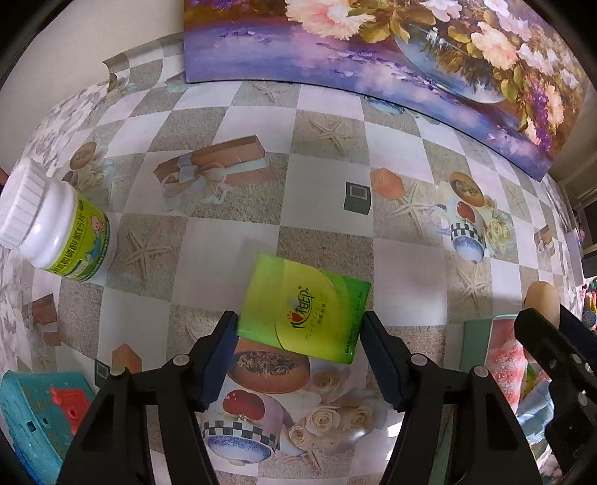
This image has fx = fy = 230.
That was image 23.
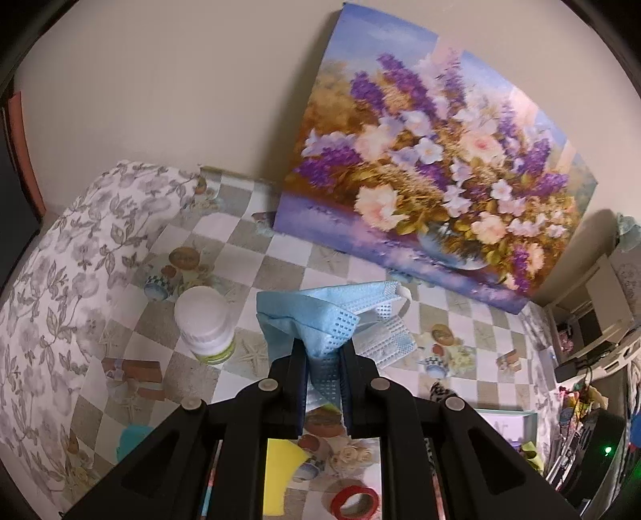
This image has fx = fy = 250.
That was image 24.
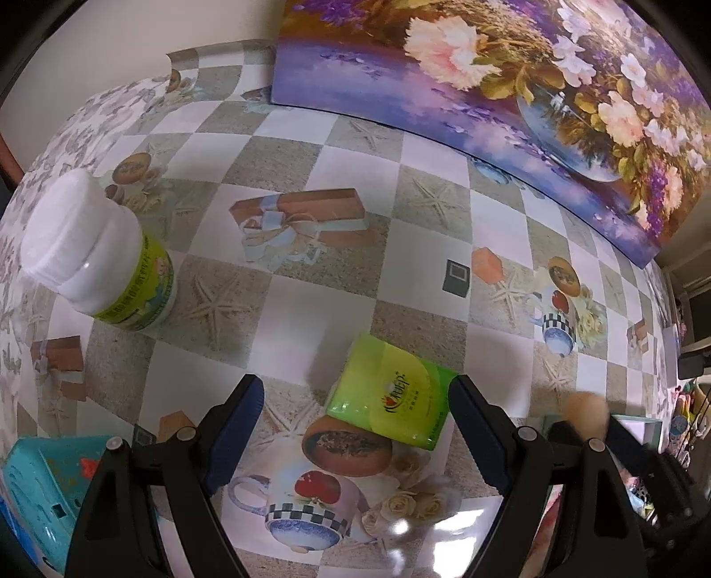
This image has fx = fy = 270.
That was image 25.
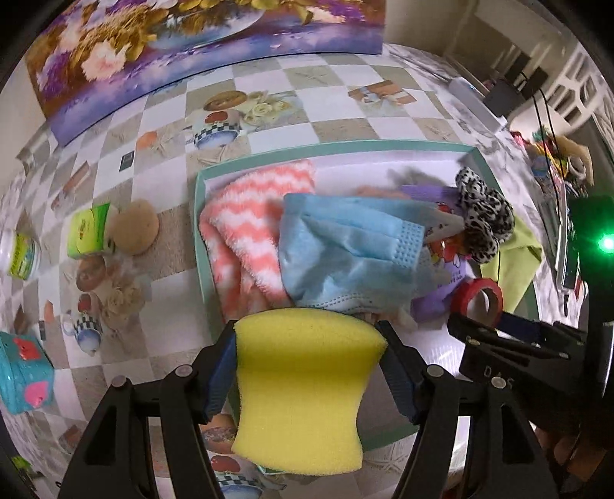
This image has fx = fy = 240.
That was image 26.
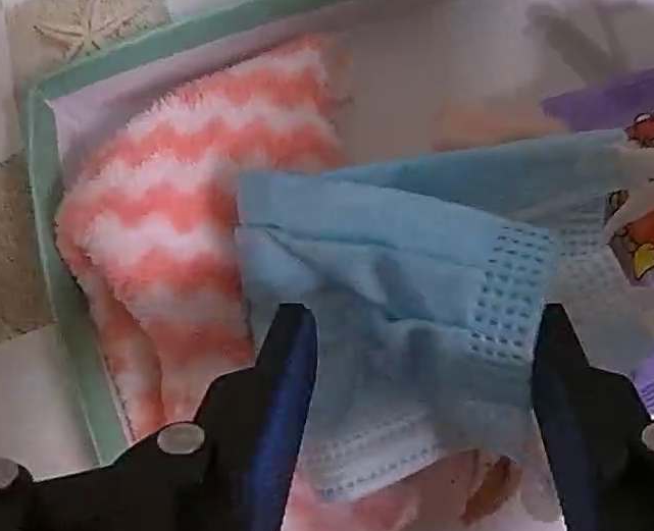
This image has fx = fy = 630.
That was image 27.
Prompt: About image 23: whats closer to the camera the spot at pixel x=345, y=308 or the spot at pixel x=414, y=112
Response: The spot at pixel x=345, y=308 is closer to the camera.

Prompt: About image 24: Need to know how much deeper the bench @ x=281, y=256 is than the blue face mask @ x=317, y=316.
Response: It's 279 millimeters deeper.

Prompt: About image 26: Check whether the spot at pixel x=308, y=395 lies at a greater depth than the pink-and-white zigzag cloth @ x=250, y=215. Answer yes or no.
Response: no

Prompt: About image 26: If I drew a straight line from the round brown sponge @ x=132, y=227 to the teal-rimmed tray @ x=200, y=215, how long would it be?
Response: approx 74 millimeters

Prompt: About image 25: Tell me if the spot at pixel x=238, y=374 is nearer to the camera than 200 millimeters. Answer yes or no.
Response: yes

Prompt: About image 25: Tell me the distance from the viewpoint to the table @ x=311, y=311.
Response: I'd estimate 162 millimeters.

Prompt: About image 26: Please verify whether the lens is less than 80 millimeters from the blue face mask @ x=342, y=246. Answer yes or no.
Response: no

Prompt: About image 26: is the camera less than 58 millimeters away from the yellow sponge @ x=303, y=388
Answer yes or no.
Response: no

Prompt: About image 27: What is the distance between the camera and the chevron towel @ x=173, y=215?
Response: Looks like 151 millimeters.

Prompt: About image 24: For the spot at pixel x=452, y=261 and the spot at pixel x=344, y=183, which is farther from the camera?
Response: The spot at pixel x=452, y=261 is further.

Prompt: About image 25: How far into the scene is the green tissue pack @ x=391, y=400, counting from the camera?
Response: I'd say 130 millimeters.

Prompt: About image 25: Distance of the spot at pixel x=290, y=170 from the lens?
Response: Somewhere near 189 millimeters.

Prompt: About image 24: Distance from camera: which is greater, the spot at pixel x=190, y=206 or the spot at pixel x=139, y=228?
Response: My answer is the spot at pixel x=190, y=206.

